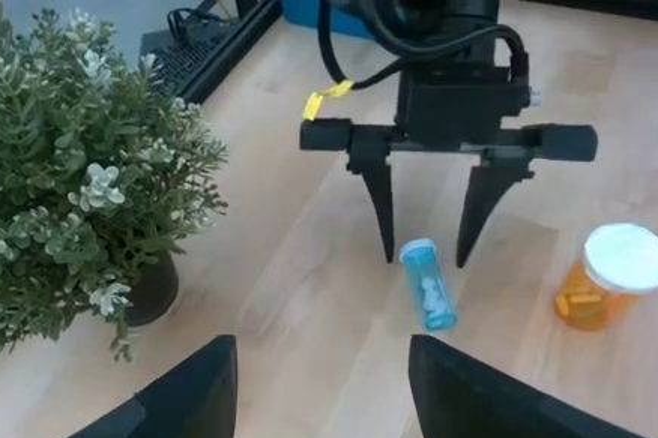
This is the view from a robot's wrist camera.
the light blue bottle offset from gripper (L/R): Right by 0.086 m
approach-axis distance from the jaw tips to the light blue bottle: 0.231 m
